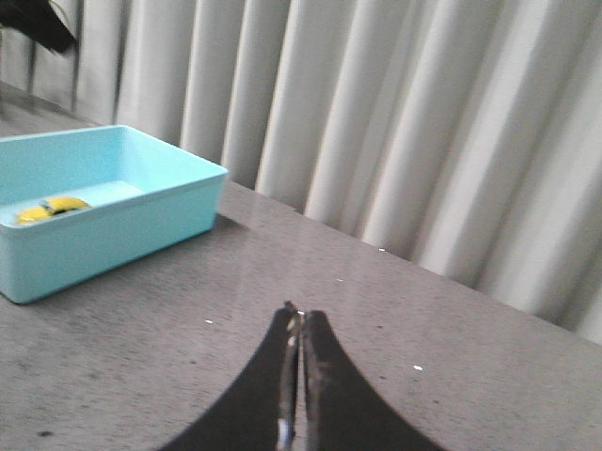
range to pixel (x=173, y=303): 54.6 cm
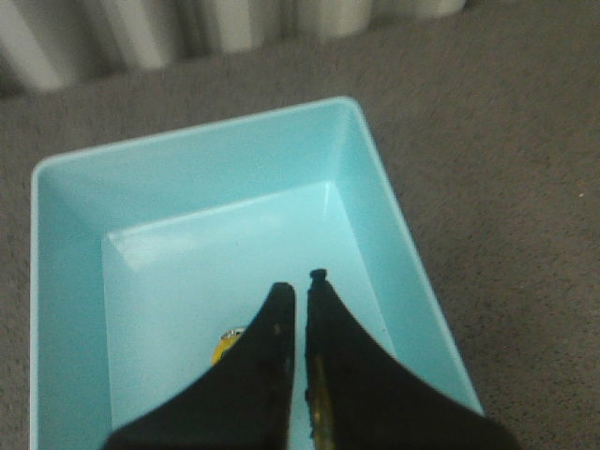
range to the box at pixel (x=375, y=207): 33.6 cm
